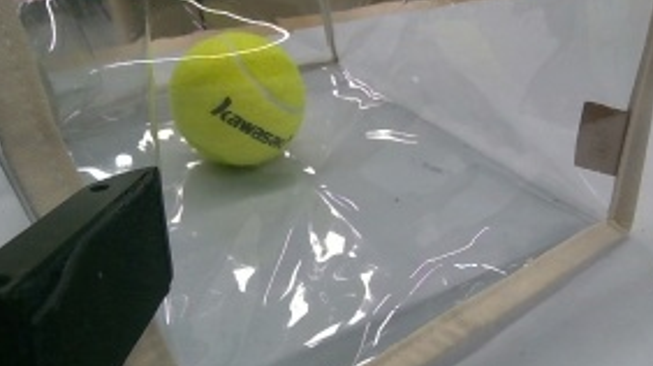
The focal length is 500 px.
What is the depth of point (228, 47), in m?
0.23
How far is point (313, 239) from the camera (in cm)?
21.9
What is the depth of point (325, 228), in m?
0.23
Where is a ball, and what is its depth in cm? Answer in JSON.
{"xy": [239, 100], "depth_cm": 23.3}
